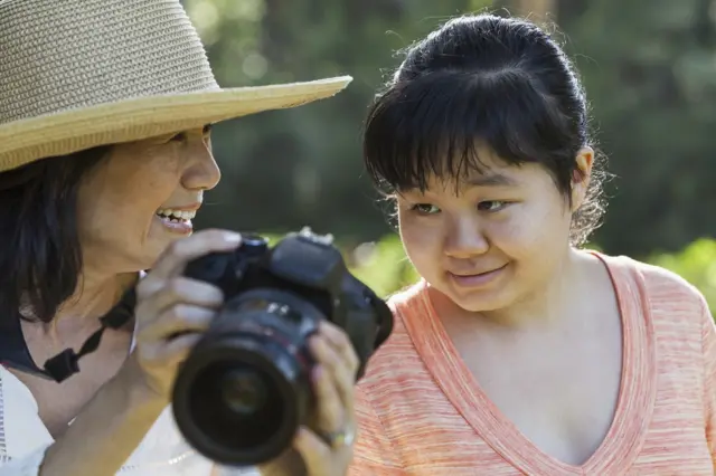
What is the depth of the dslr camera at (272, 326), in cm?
327.3
